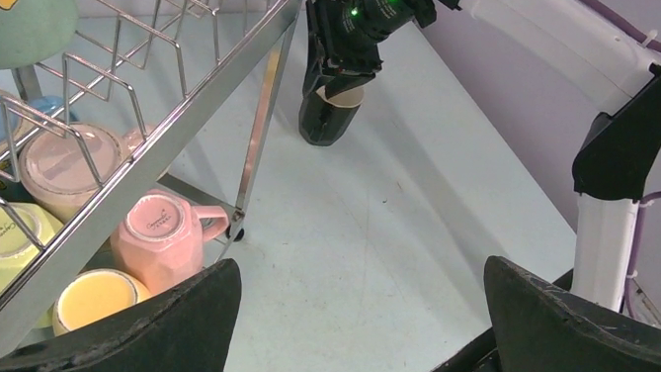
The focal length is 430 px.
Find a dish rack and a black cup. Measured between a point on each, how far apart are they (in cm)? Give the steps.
Dish rack: at (46, 269), depth ≈ 14.0 cm
Black cup: at (326, 115), depth ≈ 61.6 cm
Difference across the image ≈ 17.2 cm
Depth difference = 61.6 − 14.0 = 47.6 cm
Distance = √(difference across the image² + depth difference²) = √(17.2² + 47.6²) = 50.6 cm
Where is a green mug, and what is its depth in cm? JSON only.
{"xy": [9, 14], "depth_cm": 18.1}
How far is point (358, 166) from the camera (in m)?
0.707
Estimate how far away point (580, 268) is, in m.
0.493
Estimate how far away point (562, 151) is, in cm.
86.4
